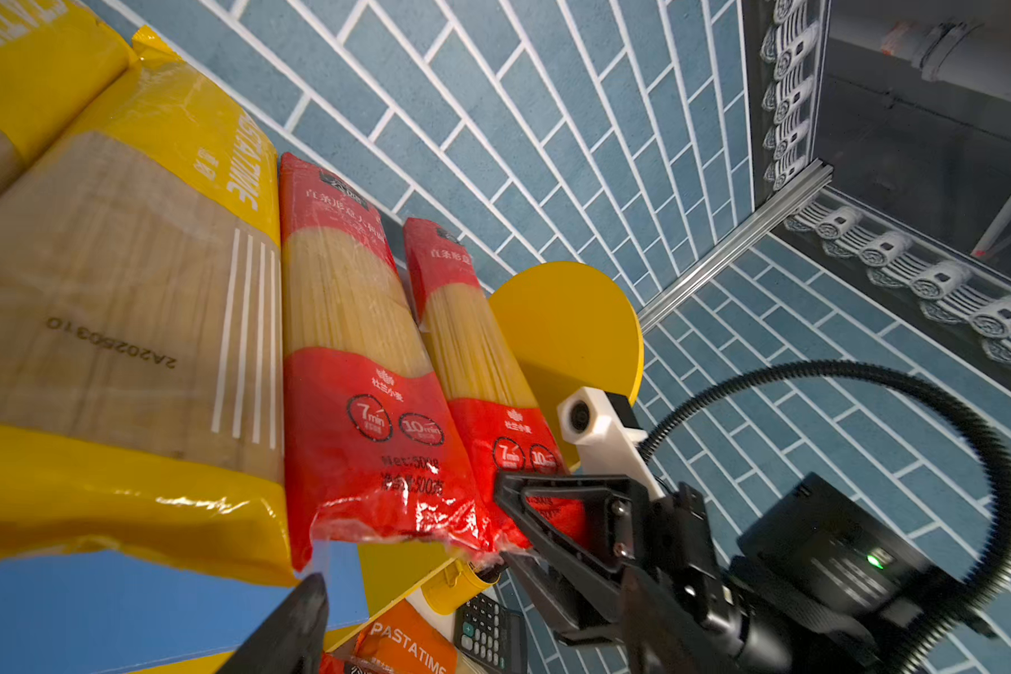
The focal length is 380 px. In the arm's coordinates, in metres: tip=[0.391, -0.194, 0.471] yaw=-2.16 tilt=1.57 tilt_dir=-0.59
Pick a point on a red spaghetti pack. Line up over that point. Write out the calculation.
Red spaghetti pack: pixel (378, 470)
Spot straight below the gripper: (385, 648)
Offset right in the picture ≈ -0.020 m
Offset up in the picture ≈ 0.044 m
Picture right, in the arm's axes = (cos(yaw), sin(yaw)) = (cos(-2.16), sin(-2.16)) = (-0.556, -0.831)
Picture up, in the arm's axes = (-sin(yaw), cos(yaw)) = (0.831, -0.556)
Move = offset right × picture right + offset up × picture up = -0.020 × (-0.556, -0.831) + 0.044 × (0.831, -0.556) = (0.048, -0.008) m
New position = tip + move = (0.391, -0.194) + (0.048, -0.008) = (0.439, -0.202) m
Length of the move = √(0.048² + (-0.008)²) = 0.049 m
Already lined up (within 0.02 m)? 0.049 ≥ 0.02, so no
